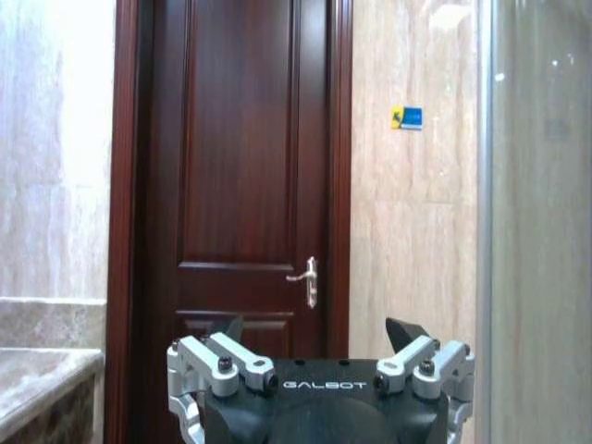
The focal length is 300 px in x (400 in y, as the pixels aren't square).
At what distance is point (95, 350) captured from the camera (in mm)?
944

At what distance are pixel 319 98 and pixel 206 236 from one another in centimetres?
57.6

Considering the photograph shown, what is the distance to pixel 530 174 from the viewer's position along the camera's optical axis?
1063 mm

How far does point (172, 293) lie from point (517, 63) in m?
1.36

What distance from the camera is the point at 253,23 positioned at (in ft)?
3.76

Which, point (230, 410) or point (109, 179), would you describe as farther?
point (109, 179)

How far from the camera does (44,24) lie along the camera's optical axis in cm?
100.7

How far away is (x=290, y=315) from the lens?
1.10 metres

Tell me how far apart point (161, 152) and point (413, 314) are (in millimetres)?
1000

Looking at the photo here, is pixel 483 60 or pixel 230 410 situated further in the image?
pixel 483 60

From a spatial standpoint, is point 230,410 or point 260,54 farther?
point 260,54

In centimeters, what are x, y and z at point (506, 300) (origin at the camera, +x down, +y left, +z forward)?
(19.2, -70.7, 102.3)

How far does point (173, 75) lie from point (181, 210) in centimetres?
37.8

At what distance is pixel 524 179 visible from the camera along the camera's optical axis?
1.06m

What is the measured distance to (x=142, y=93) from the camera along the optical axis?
1029mm

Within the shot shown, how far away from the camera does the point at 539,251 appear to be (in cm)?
105.4

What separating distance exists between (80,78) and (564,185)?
67.39 inches

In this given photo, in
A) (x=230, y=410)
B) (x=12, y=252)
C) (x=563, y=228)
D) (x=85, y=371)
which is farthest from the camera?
(x=563, y=228)

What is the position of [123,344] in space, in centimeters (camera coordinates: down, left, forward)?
(28.5, 56.5, 95.4)

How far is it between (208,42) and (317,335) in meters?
0.92

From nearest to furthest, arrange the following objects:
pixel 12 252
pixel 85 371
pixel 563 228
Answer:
1. pixel 85 371
2. pixel 12 252
3. pixel 563 228

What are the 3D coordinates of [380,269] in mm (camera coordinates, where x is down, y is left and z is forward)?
(115, -280, 1045)

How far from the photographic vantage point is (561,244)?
105.8 centimetres
